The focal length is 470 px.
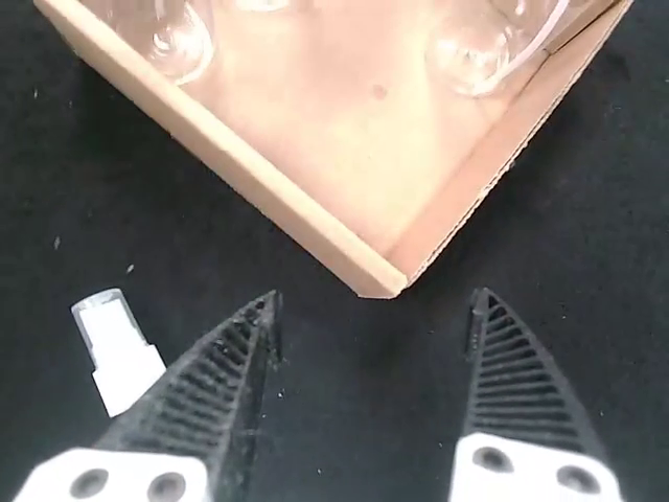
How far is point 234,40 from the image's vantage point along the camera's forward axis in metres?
0.20

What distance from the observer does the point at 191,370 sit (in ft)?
0.32

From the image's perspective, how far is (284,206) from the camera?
0.15 m

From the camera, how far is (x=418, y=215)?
0.20 metres

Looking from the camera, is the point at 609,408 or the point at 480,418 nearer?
the point at 480,418

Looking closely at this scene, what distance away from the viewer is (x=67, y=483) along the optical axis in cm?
7.1

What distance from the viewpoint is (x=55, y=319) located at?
17.9 cm

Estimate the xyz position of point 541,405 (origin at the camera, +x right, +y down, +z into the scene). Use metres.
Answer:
(0.040, 0.030, 0.088)

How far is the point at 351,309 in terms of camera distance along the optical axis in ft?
0.64

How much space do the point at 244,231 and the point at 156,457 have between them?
123 mm

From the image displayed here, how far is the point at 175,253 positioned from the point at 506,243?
0.465ft

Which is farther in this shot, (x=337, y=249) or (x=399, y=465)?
(x=399, y=465)

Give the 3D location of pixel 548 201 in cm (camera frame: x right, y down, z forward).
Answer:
(10.0, -2.0, 21.7)

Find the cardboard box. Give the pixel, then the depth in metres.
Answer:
[229,154], 0.142 metres

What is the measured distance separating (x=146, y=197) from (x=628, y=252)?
0.21m

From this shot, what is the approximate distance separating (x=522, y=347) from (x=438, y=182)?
0.11 metres

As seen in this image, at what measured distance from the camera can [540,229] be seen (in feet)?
0.70

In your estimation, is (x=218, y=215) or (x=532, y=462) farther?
(x=218, y=215)
